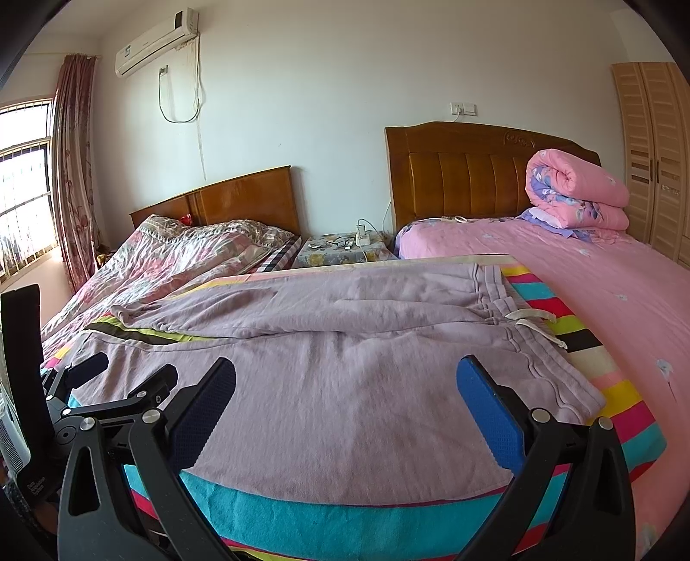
> If I'm looking through this camera, how far away is the surface at 370,131? Tell me briefly.
Looks like 1.47 m.
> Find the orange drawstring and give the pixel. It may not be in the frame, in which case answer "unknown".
unknown
> Is there a nightstand in view? (yes/no)
yes
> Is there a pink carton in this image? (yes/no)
no
> Give a pixel on a white drawstring, and its distance along the optical axis in metres. It may not be in the frame, in which case answer "unknown".
533,314, 0.34 m
> Where in the image do you see the waistband, and how far from the camera (in metres)? It may not be in the frame, in which case answer "unknown".
556,380, 0.23 m
